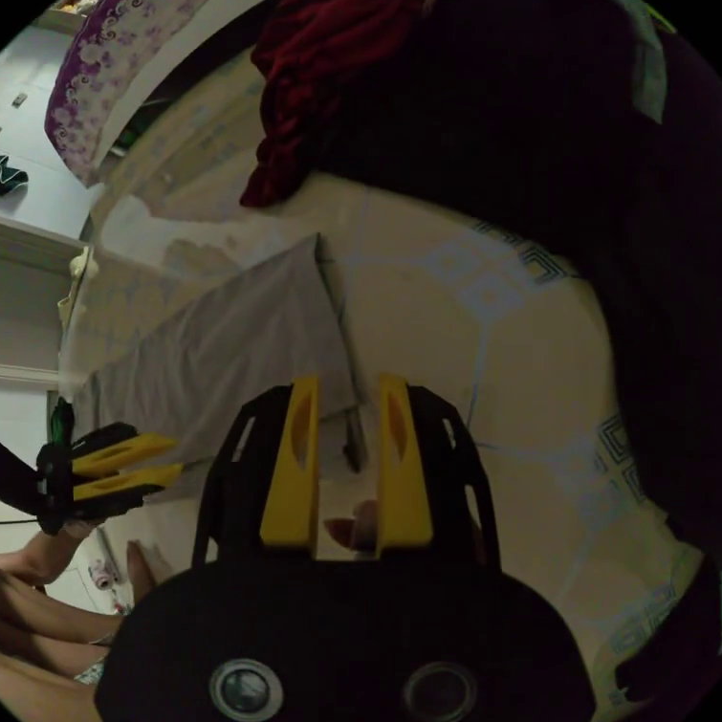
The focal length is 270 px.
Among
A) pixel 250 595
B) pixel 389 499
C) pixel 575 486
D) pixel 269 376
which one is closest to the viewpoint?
pixel 250 595

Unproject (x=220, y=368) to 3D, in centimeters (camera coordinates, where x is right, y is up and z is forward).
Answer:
(-11.9, -0.5, 21.0)

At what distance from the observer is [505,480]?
0.392ft

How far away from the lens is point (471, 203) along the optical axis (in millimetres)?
145

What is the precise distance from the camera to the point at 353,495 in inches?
6.02

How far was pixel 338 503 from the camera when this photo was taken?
0.515 feet

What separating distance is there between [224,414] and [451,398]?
174mm

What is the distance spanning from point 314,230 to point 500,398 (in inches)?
6.91

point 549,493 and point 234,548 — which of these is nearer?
point 234,548

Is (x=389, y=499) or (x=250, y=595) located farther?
(x=389, y=499)

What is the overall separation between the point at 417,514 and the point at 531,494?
0.093 meters

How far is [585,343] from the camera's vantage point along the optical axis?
0.362 ft

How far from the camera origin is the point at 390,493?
67 millimetres

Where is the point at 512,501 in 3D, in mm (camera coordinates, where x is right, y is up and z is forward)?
(79, -71, 116)

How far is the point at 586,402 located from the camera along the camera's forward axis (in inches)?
4.20

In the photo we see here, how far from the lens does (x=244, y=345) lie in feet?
0.660

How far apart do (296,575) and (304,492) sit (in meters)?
0.025
